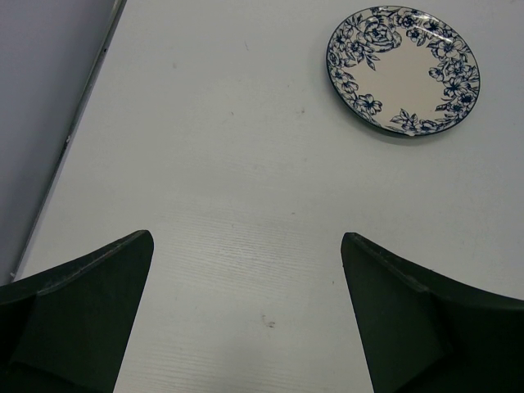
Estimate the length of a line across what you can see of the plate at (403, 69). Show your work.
True size ≈ 21.3 cm
Edge pixels: (332, 35), (473, 105)
Apparent size = √((473 − 332)² + (105 − 35)²) = 157 px
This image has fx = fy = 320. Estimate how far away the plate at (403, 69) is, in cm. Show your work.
Distance from the camera = focal length × true size ÷ apparent size = 320 × 21.3 ÷ 157 = 43.4 cm
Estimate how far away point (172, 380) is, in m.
0.324
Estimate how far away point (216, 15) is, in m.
0.475
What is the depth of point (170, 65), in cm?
44.4
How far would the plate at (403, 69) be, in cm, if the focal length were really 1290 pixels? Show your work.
Distance from the camera = focal length × true size ÷ apparent size = 1290 × 21.3 ÷ 157 = 175.0 cm
